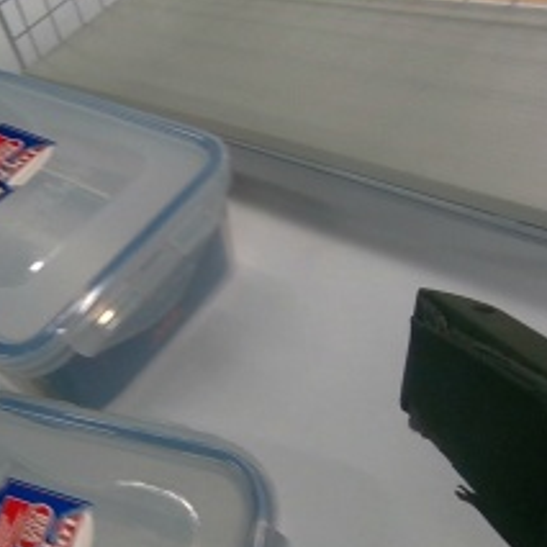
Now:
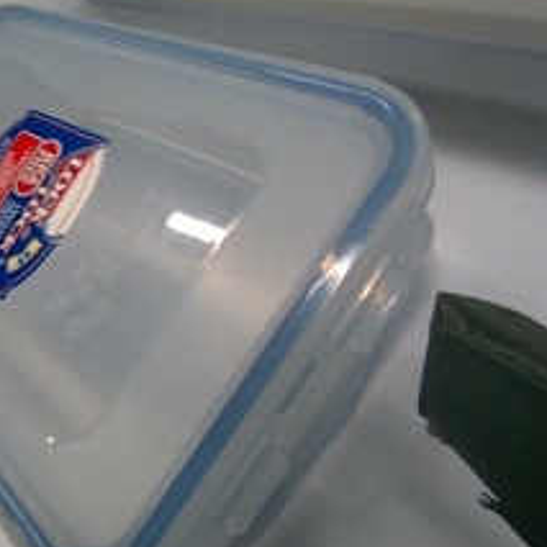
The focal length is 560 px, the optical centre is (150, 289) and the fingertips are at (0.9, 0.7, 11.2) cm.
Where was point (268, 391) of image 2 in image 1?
[135, 257]
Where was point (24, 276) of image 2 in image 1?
out of view
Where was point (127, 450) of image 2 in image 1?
[46, 286]
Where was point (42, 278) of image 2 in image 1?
[1, 208]
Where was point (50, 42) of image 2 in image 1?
[16, 87]
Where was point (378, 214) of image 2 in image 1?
[200, 184]
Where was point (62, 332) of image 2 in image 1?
[11, 233]
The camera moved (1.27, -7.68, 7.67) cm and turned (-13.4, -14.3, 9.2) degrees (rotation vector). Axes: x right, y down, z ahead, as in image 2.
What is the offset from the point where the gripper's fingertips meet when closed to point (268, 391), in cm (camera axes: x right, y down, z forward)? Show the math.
In image 1: (135, 257)
Lens distortion: small
Without the rotation = (135, 257) rotated by (13.4, 14.3, -9.2) degrees = (263, 110)
Shift in y = 110 − 391 = -281 px
Pixels from centre = 110 − 289 = -179 px
Depth = (focal length × move down − pixels from centre × move ahead) / shift = (560 × (-7.68) − (-179) × 7.67) / (-281) = (-4300.8 − (-1372.93)) / (-281) = -2927.87 / (-281) = 10.4 cm
Right of the camera = (x − centre x) × depth / focal length = (268 − 150) × 10.4 / 560 = 2.2 cm
Down from the camera = (y − centre y) × depth / focal length = (391 − 289) × 10.4 / 560 = 1.9 cm
From the fingertips = (right, down, depth) − fingertips = (2.2, 1.9, 10.4) − (0.9, 0.7, 11.2) = (1.3, 1.2, -0.8) cm
Would closing now pinch that exact spot? yes
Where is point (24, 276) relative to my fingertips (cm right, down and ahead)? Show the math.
In image 1: out of view, so can't triangulate
Depth ≈ 15.0 cm
Right of the camera = (x − centre x) × depth / focal length = (24 − 150) × 15.0 / 560 = -3.4 cm
Down from the camera = (y − centre y) × depth / focal length = (276 − 289) × 15.0 / 560 = -0.3 cm
From the fingertips = (right, down, depth) − fingertips = (-3.4, -0.3, 15.0) − (0.9, 0.7, 11.2) = (-4.3, -1.0, 3.8) cm
Would closing now pinch that exact spot? no
